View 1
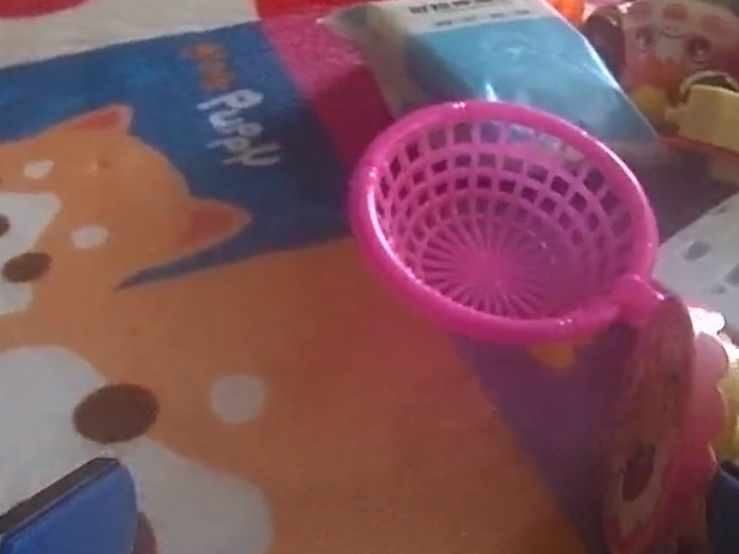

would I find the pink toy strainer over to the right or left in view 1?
Right
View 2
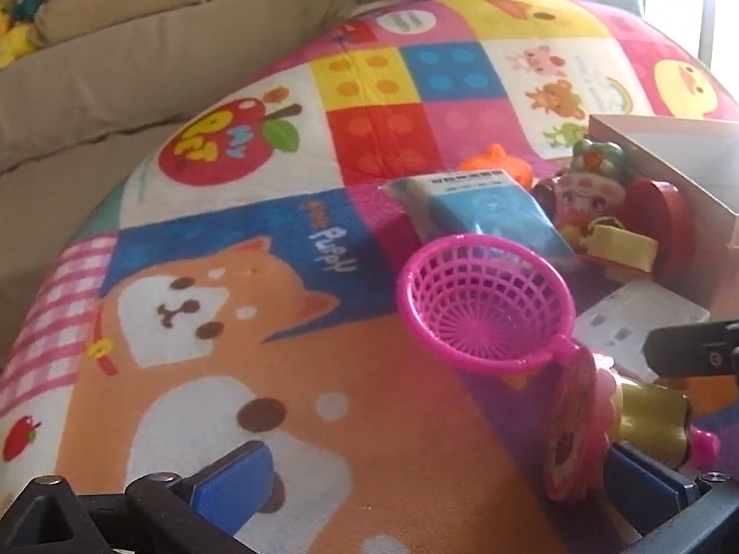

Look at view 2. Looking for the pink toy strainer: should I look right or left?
Right
